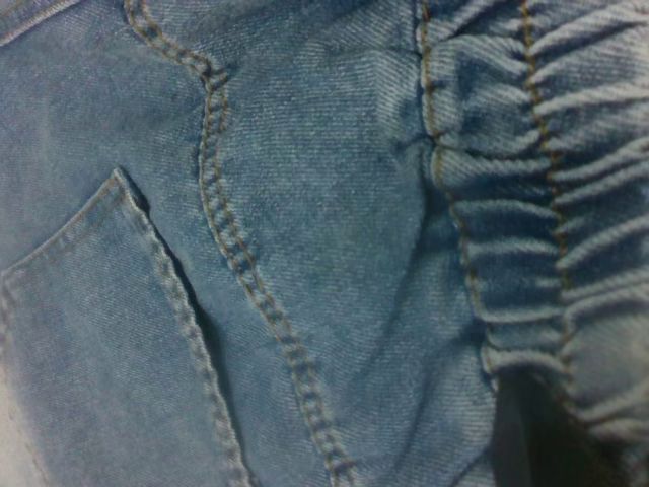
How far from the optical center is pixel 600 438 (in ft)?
0.320

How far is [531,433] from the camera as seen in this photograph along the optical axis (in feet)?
0.321

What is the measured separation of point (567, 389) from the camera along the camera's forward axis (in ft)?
0.367

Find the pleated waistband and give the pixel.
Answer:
[568,203]

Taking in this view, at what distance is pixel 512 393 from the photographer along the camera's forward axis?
0.375 feet

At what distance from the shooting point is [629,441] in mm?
94

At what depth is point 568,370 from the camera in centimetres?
11.3

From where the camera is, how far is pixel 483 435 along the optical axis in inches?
5.09

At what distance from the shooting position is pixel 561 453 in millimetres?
93
